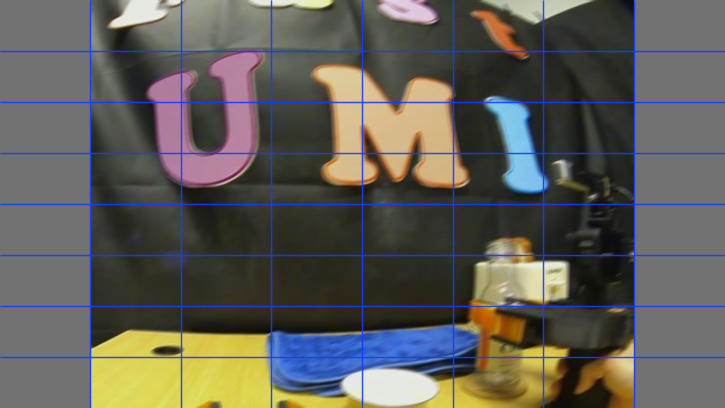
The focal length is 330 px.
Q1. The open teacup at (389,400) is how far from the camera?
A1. 222 mm

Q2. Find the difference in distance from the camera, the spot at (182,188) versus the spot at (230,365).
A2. 192 mm

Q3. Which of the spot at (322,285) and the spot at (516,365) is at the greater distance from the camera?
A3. the spot at (322,285)

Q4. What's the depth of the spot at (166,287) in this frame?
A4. 543 mm

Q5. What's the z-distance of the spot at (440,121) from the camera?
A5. 755 mm

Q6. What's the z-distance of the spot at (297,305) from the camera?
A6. 616 mm

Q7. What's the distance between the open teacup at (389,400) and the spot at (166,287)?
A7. 527 mm

